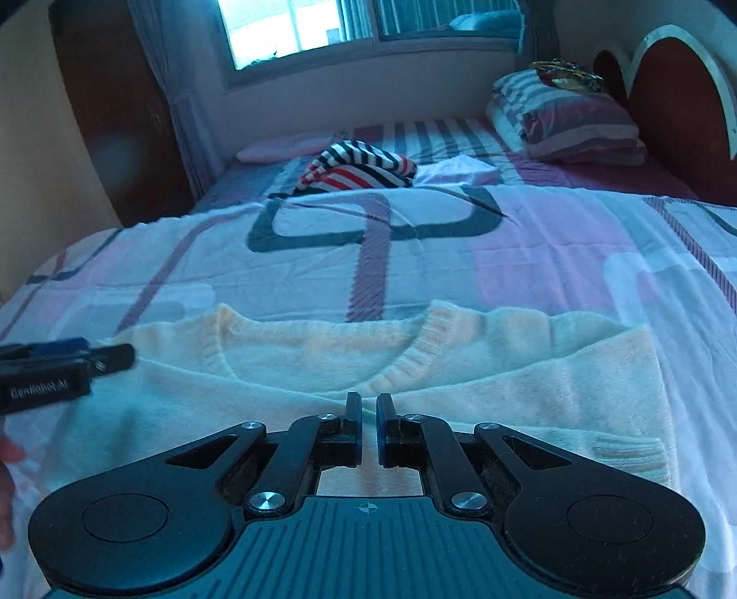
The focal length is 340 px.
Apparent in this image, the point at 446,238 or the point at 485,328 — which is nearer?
the point at 485,328

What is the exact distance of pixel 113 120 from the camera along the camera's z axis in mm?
1502

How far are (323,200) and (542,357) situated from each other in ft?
0.93

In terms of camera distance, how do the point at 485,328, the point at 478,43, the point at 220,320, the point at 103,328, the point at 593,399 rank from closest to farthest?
1. the point at 593,399
2. the point at 485,328
3. the point at 220,320
4. the point at 103,328
5. the point at 478,43

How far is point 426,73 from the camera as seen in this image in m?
1.38

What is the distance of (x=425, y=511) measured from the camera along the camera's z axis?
53mm

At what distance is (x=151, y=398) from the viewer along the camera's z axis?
20.0 centimetres

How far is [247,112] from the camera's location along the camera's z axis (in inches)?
61.49

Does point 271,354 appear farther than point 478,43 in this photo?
No

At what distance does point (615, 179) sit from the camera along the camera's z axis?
33.60 inches

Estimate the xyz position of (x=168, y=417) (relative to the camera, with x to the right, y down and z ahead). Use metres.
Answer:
(-0.125, 0.062, 0.186)

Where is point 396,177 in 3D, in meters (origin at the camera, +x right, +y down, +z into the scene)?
(0.068, -0.319, 0.734)

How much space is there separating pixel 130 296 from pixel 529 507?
15.25 inches

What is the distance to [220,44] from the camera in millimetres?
1334

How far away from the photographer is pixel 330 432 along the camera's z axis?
9.5 cm

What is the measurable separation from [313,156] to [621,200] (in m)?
1.32

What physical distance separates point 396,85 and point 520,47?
68.4cm

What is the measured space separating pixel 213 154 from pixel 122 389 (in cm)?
187.5

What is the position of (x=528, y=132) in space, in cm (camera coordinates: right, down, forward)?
(57.7, -65.9, 100.1)

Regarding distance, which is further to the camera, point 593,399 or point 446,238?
point 446,238

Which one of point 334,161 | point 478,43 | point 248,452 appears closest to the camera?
point 248,452

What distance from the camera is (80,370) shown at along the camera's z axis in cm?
13.4

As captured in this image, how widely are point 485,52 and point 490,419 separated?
1838 millimetres
